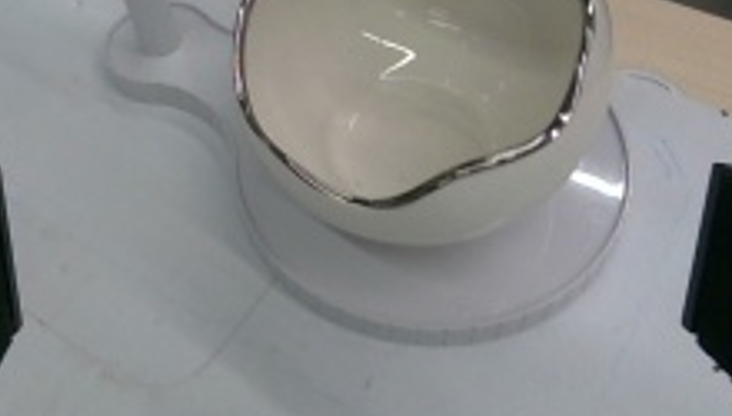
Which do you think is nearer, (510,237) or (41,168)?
(510,237)

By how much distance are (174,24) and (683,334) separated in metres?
0.256

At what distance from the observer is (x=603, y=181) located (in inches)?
12.09

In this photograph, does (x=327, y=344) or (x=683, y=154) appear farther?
(x=683, y=154)

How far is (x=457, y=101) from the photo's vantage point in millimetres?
316

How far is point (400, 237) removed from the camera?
0.818 feet

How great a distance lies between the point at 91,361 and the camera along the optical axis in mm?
278

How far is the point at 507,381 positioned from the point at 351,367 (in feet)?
0.189

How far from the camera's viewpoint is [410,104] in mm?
320

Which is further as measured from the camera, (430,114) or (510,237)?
(430,114)

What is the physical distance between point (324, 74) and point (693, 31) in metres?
0.208

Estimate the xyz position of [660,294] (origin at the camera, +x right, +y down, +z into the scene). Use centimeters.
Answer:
(11.2, 3.3, 29.8)

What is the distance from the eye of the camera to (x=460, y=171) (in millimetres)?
221

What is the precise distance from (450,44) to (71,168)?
0.181 metres

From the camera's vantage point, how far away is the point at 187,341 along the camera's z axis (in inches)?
11.15

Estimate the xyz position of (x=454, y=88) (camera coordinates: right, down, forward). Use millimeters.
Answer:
(37, -52, 315)

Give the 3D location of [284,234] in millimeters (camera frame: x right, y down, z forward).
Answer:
(-34, 11, 293)

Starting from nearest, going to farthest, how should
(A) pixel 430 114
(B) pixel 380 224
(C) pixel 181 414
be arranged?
(B) pixel 380 224 < (C) pixel 181 414 < (A) pixel 430 114

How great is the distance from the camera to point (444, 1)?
29.4 cm

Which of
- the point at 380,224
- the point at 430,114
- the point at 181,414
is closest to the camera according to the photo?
the point at 380,224

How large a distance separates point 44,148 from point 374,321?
0.592ft

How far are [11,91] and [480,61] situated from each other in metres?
0.233

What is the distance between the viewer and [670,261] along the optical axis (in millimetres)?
305
